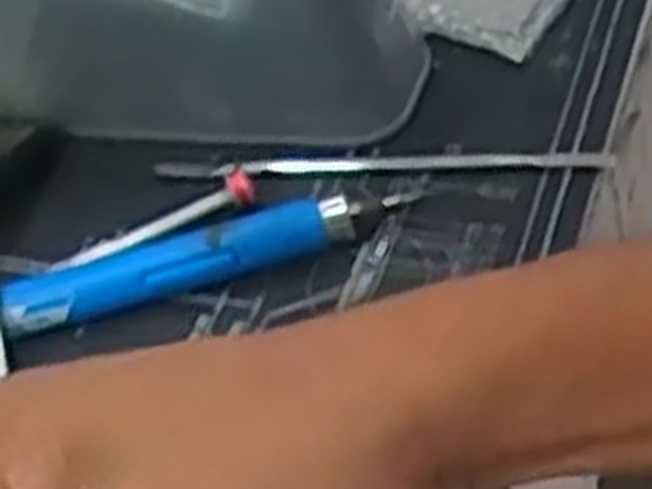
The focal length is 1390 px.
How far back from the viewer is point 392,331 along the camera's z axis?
290mm

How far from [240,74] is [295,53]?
0.025 m

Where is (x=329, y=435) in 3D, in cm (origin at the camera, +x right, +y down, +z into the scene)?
(0.1, 3.6, 27.1)

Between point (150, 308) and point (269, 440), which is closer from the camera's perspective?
point (269, 440)

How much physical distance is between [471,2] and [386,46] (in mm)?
64

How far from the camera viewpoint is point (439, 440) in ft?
0.944

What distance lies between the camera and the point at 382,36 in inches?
19.26

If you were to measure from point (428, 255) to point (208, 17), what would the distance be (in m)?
0.115

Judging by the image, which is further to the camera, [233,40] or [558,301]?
[233,40]

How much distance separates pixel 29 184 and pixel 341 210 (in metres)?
0.137

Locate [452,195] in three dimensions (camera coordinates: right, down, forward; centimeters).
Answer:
(4.4, -1.7, 48.8)

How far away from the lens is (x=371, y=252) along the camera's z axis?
1.562 ft

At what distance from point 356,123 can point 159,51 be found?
7.6 cm

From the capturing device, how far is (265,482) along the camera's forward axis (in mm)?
260

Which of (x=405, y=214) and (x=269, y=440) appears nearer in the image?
(x=269, y=440)

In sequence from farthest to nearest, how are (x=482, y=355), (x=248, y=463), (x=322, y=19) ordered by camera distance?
(x=322, y=19) → (x=482, y=355) → (x=248, y=463)

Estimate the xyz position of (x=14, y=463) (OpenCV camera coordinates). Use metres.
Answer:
(-0.057, 0.040, 0.271)

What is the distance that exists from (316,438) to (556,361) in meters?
0.056

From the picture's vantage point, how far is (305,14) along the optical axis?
481 millimetres

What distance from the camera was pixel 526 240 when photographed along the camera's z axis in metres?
0.476

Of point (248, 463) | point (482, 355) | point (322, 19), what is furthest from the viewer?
point (322, 19)

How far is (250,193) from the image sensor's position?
494 millimetres

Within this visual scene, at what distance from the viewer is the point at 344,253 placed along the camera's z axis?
0.475 meters
